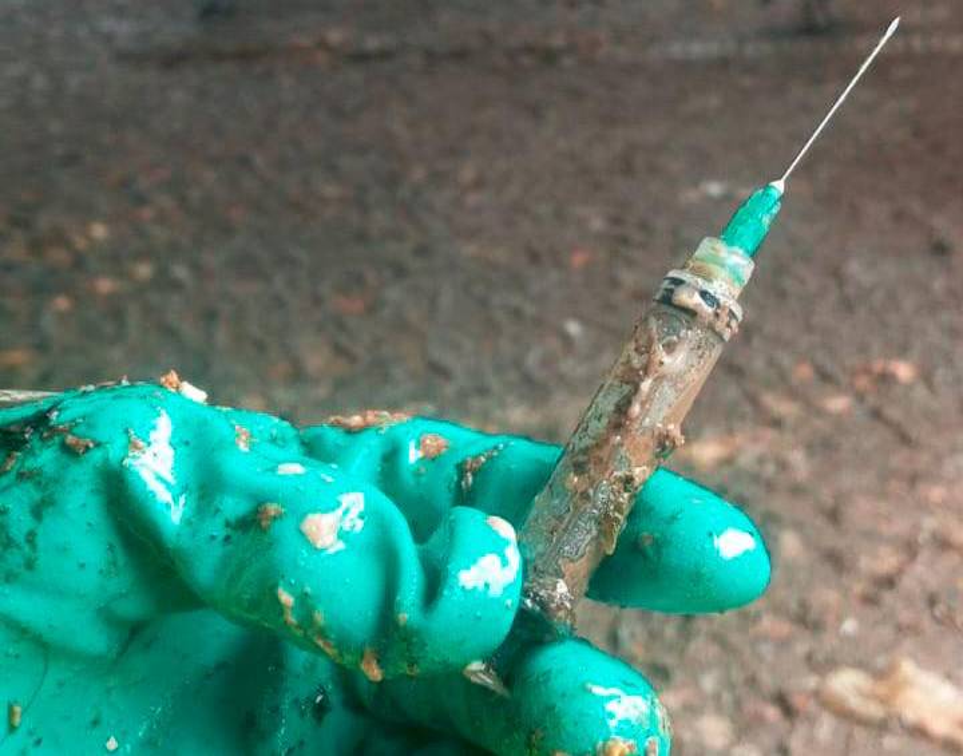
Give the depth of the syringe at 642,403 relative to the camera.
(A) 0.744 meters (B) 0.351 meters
B
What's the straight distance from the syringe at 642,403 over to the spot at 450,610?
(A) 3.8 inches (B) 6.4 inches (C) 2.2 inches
C
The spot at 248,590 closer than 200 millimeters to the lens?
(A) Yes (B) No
B
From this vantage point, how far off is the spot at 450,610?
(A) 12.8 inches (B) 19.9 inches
A
